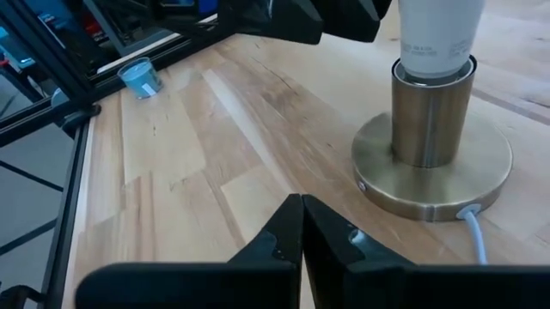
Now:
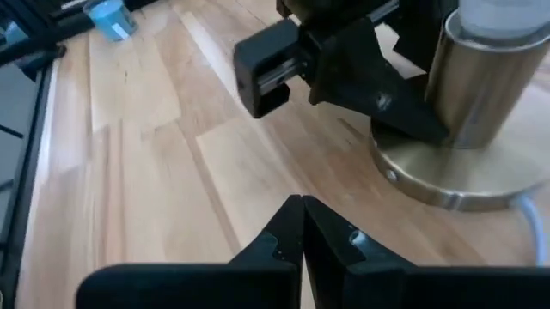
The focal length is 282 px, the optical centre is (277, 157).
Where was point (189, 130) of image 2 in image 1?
[214, 180]
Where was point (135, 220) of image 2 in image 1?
hidden
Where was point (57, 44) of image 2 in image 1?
[93, 103]
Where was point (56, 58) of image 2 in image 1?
[92, 116]
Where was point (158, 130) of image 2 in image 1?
[185, 180]
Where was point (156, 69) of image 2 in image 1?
[182, 123]
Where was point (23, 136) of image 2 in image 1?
[63, 190]
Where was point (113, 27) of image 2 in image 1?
[143, 86]
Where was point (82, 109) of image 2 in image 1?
[115, 162]
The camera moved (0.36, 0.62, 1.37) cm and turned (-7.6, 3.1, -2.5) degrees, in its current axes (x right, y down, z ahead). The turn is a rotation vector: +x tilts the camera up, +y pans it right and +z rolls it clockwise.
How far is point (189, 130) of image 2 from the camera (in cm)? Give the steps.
Match in image 1: (214, 180)
Lens distortion: small
Corrected for the turn = (214, 180) rotated by (7.6, -3.1, 2.5) degrees = (198, 139)
Disparity in x = 198 - 189 = 9 px, too small to triangulate
Depth ≈ 23.0 cm
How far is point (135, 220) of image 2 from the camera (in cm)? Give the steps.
Match in image 1: hidden, so can't triangulate
Depth ≈ 18.6 cm
